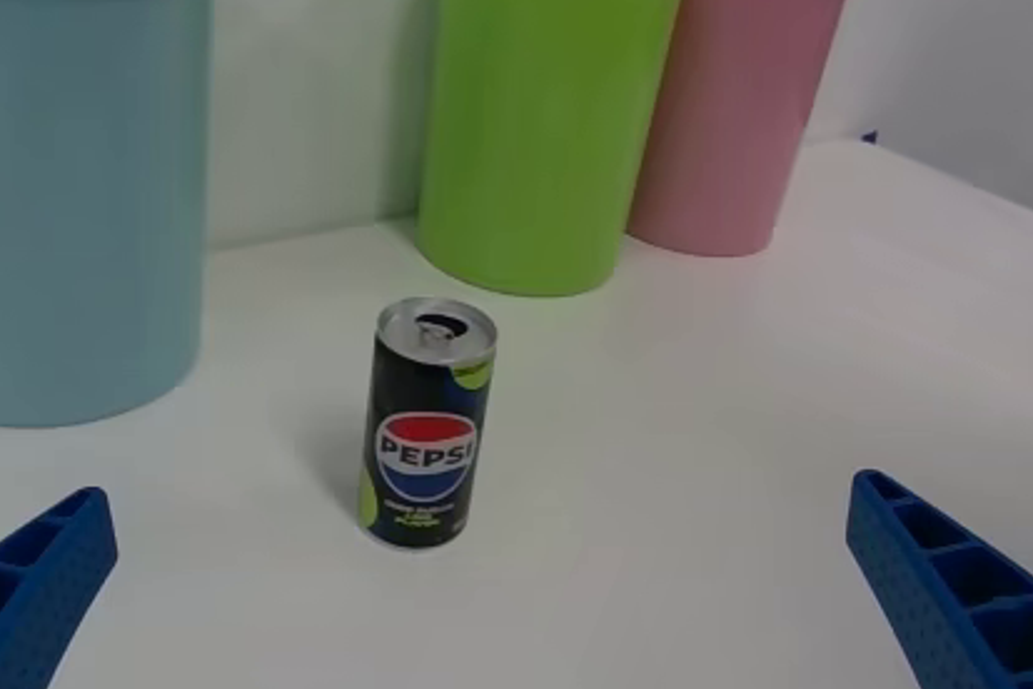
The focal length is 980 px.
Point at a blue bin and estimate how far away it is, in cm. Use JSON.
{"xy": [51, 118], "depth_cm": 41.4}
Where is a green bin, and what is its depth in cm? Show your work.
Position in the image: (545, 81)
Edge pixels: (433, 97), (648, 127)
Apparent size = √((648 - 433)² + (127 - 97)²) = 217 px
Real size ≈ 14.3 cm
Distance = focal length × real size / apparent size = 980 × 14.3 / 217 = 64.6 cm
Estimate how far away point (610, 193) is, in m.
0.656
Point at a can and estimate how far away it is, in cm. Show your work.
Position in the image: (430, 385)
Edge pixels: (413, 548), (439, 300)
Apparent size = √((439 - 413)² + (548 - 300)²) = 249 px
Real size ≈ 11.2 cm
Distance = focal length × real size / apparent size = 980 × 11.2 / 249 = 44.1 cm
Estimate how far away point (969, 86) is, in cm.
115.6
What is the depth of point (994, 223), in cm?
91.7
